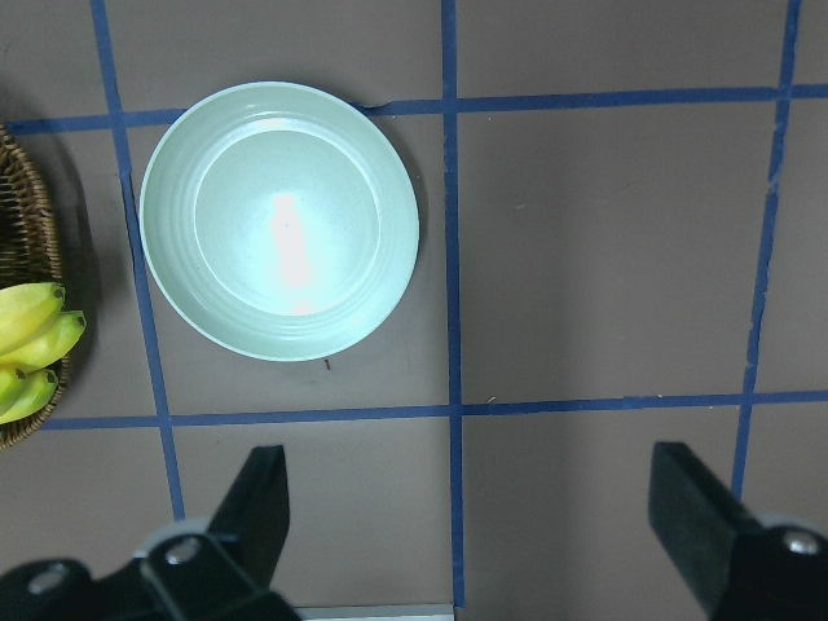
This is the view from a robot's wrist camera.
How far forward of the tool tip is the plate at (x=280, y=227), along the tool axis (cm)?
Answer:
29.7 cm more.
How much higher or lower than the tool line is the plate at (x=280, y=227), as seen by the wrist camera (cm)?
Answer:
I'd say 3.8 cm up.
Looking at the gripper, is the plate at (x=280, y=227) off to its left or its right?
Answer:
Confirmed: left.
